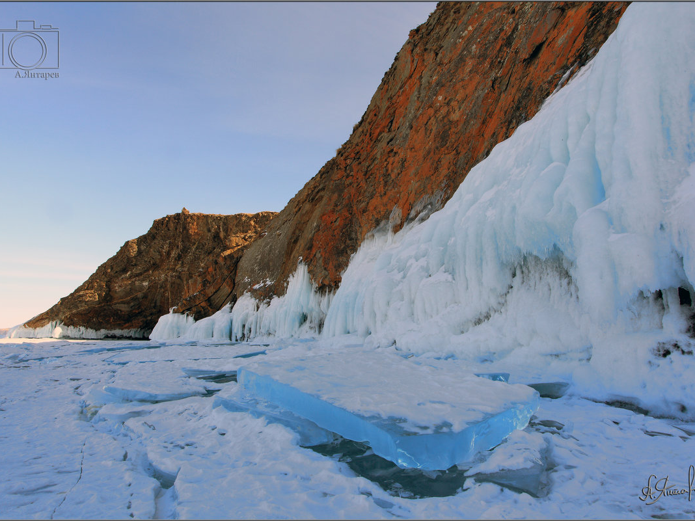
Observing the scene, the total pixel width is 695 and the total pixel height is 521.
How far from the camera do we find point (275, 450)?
2305 millimetres

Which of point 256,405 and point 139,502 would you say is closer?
point 139,502

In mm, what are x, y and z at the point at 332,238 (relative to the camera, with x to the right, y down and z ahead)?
(-497, -768, 12766)

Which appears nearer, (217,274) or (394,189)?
(394,189)

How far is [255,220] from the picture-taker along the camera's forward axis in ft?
91.4

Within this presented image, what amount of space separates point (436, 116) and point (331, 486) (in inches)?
372

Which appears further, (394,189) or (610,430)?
(394,189)

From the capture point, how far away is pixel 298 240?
15564 mm

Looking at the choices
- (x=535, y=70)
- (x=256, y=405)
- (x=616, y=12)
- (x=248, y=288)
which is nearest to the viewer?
(x=256, y=405)

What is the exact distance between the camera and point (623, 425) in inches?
97.0

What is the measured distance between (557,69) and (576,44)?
39 cm

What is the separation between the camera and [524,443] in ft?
7.11

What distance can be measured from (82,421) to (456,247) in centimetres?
521

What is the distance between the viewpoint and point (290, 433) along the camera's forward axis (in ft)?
8.31

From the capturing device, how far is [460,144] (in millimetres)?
8498

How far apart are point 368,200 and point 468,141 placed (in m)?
3.98

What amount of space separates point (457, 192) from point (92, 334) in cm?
2656

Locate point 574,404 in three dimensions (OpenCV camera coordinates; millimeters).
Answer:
(1905, 1203, 3049)

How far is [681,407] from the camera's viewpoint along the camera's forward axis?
2517 mm

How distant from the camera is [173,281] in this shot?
23.9m

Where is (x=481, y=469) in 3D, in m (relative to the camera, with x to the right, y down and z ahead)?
(0.72, 1.12, 1.97)

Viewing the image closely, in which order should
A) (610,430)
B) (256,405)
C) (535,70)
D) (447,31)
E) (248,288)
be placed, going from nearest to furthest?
(610,430) < (256,405) < (535,70) < (447,31) < (248,288)

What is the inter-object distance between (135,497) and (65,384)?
4.57 meters
